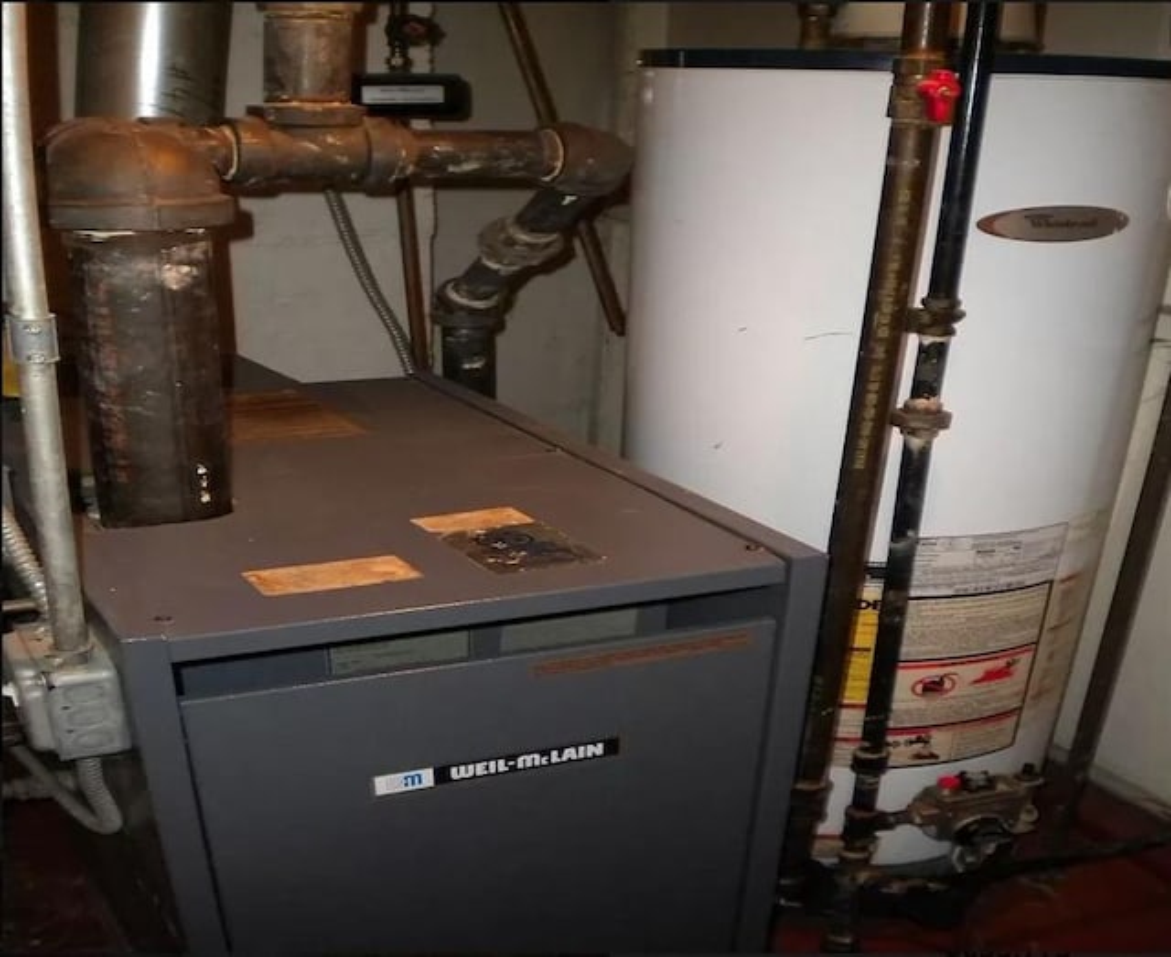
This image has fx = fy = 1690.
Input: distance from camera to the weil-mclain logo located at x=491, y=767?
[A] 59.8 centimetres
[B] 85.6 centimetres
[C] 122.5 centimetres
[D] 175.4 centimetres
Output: C
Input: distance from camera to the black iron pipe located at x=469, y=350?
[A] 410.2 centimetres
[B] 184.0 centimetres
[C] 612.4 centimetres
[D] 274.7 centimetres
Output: B
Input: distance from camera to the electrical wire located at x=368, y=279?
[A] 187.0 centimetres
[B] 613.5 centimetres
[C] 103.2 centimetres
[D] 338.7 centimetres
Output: A
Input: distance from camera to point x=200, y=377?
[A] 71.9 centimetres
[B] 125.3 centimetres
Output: B
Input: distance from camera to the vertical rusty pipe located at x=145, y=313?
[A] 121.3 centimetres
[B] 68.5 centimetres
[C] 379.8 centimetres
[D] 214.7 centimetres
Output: A
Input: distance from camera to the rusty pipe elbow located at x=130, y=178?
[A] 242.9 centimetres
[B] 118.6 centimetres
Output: B
